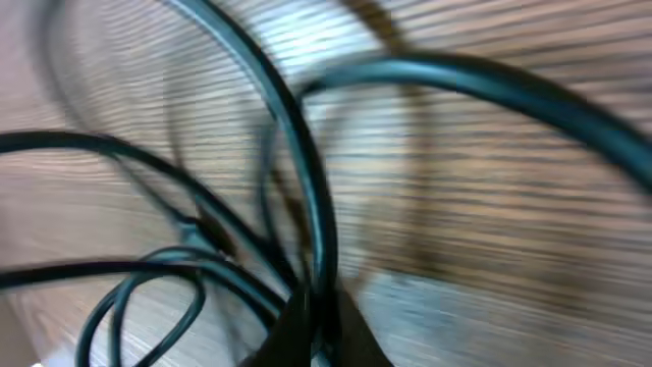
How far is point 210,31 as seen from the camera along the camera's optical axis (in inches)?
4.20

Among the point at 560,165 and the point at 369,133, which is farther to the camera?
the point at 369,133

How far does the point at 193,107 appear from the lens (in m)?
0.128

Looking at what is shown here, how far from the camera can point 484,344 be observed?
9.1 centimetres

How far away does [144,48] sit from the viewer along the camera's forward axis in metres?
0.132

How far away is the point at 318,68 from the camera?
3.62 inches

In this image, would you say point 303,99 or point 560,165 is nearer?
point 560,165

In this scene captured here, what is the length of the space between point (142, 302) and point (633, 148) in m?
0.263

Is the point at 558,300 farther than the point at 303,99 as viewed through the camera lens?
No

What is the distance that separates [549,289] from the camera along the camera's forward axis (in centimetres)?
7.7

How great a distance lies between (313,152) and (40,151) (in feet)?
0.822

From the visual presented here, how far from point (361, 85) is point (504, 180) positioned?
0.042 metres

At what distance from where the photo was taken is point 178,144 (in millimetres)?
141

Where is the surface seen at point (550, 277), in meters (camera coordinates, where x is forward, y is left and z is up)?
(0.076, -0.053, -0.022)

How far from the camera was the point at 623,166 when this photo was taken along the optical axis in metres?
0.062

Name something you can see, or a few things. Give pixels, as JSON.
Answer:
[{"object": "black cable", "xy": [305, 174]}]

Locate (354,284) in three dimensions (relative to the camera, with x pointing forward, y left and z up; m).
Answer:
(0.111, -0.011, -0.034)

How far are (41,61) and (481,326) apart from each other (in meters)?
0.254
